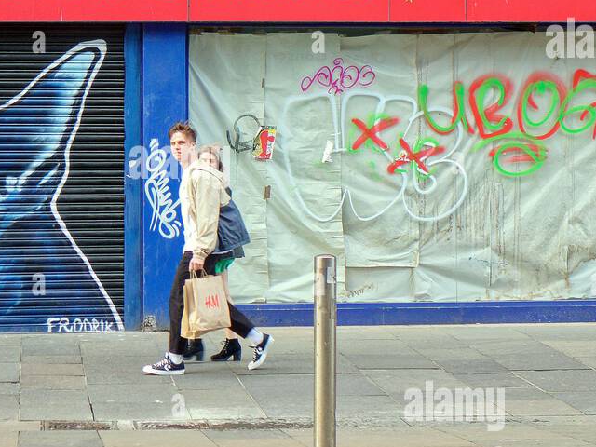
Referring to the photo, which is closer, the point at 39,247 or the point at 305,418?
the point at 305,418

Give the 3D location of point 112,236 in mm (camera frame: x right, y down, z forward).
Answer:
(-1774, 121, 12188)

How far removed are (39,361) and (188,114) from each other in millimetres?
3001

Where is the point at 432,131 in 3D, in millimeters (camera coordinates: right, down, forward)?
(1327, -910, 12893)

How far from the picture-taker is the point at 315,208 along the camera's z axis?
12.7 metres

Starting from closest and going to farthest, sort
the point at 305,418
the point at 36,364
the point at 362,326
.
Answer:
the point at 305,418, the point at 36,364, the point at 362,326

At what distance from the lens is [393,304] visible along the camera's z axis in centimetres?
1282

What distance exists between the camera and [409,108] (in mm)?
12837

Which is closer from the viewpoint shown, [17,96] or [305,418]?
[305,418]

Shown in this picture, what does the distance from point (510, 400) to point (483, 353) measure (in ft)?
6.09

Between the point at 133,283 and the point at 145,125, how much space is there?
152 centimetres

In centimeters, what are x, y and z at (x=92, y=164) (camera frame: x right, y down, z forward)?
(-196, -56, 1215)

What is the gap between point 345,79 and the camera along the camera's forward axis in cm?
1268

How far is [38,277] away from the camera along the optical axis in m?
12.0

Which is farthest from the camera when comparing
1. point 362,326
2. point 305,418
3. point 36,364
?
point 362,326

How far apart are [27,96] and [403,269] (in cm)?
408

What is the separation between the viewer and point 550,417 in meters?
9.11

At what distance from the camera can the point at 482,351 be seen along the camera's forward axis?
37.8 ft

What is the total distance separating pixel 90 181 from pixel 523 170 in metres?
4.32

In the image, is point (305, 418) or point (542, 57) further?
point (542, 57)

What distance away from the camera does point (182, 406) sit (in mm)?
9027

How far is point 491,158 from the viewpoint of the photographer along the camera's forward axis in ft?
42.6

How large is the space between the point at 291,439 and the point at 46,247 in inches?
186
